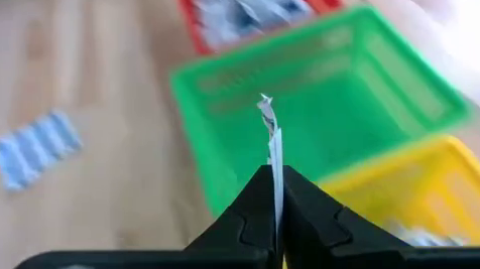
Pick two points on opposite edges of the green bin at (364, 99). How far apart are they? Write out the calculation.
True size ≈ 15.1 cm
Edges: (190, 144), (425, 62)
Apparent size = √((425 - 190)² + (144 - 62)²) = 249 px
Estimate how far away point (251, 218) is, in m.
0.069
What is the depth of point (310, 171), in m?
0.230
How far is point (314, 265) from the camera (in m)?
0.068
